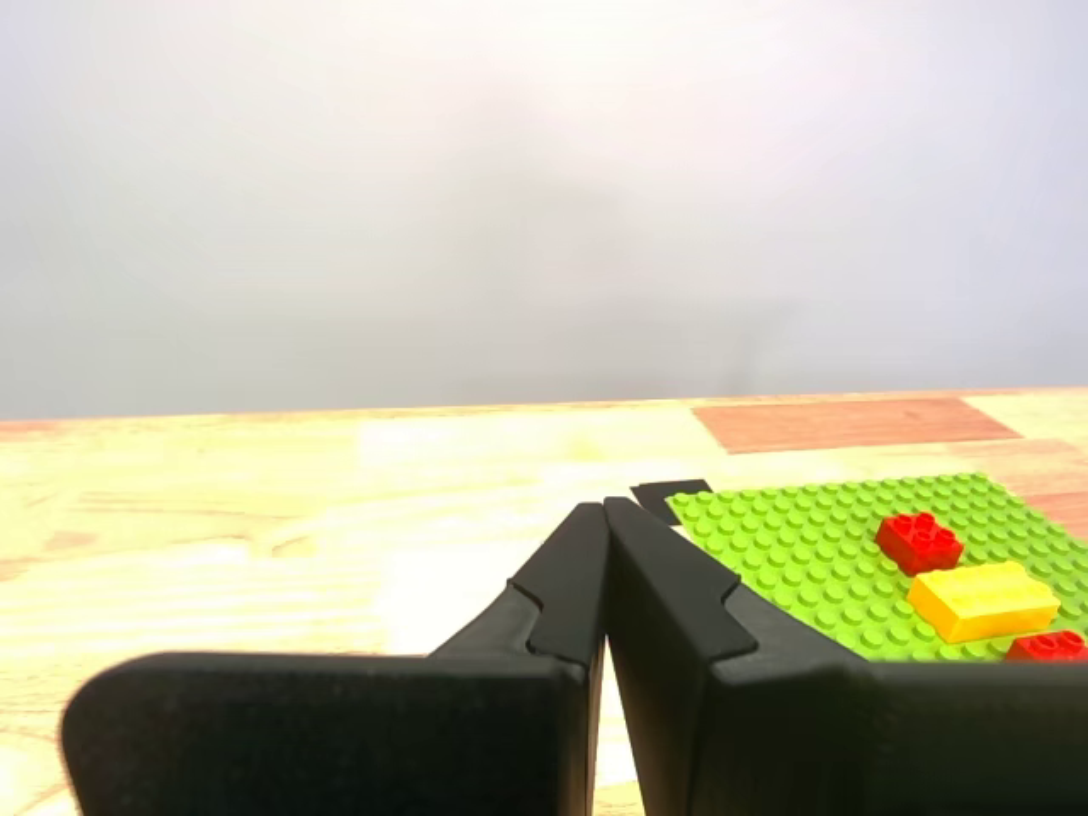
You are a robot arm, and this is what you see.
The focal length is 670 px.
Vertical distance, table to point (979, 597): 2.4 cm
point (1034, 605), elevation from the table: 2.3 cm
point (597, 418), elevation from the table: 0.0 cm
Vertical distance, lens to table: 24.6 cm
